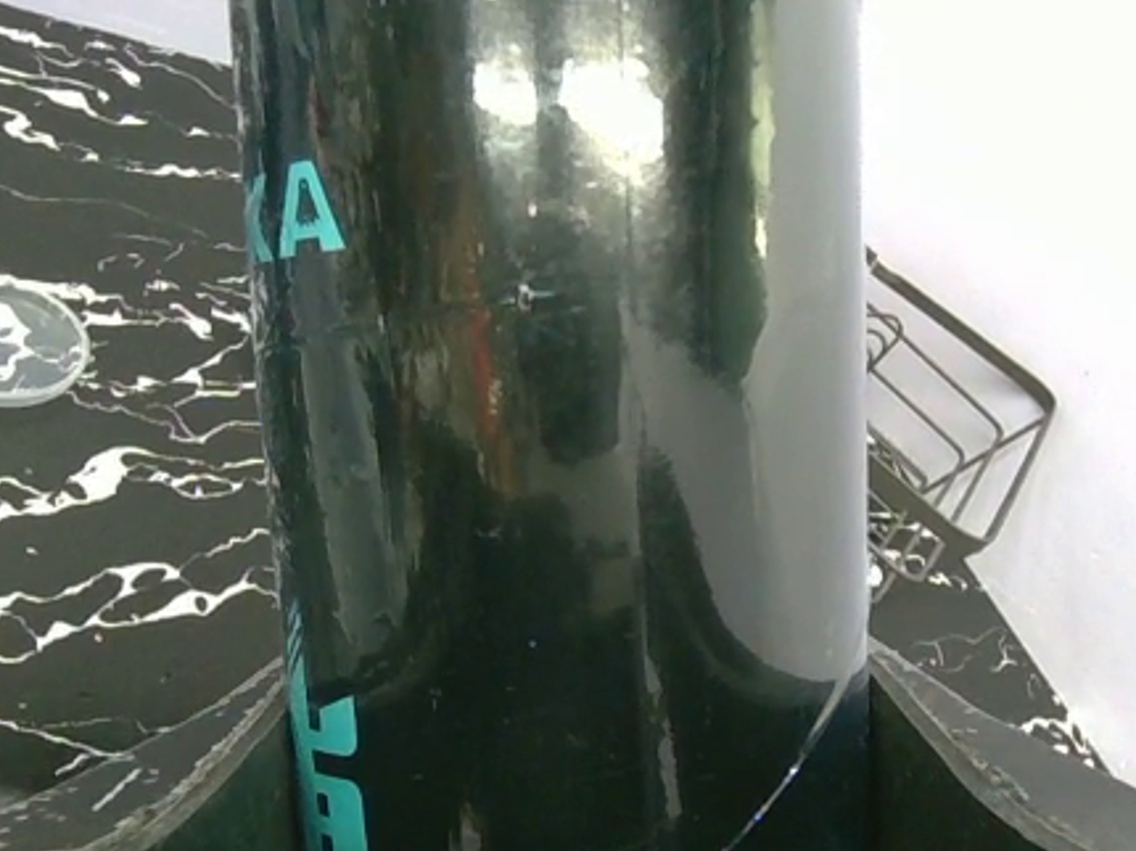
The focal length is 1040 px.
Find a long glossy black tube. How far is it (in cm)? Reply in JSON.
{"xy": [553, 183], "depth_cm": 8.6}
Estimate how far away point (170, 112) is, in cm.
54.7
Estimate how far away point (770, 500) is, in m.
0.097
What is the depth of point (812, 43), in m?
0.095
